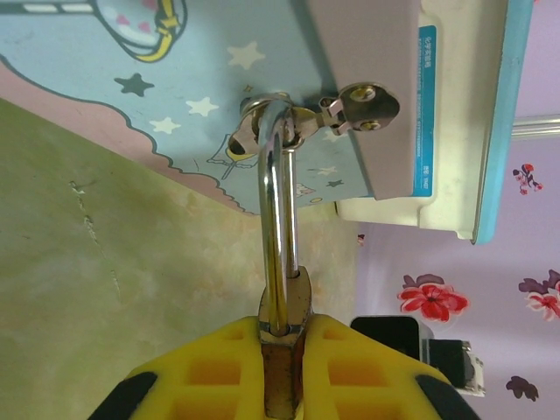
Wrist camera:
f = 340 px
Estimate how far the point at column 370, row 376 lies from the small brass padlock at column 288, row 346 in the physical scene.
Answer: They're about 0.018m apart.
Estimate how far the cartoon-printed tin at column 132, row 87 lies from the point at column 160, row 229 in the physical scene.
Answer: They're about 0.074m apart.
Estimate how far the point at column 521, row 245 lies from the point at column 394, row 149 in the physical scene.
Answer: They're about 0.678m apart.
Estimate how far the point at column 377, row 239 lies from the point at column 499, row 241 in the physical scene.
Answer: They're about 0.224m apart.
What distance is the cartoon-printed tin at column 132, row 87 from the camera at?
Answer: Depth: 0.070m.
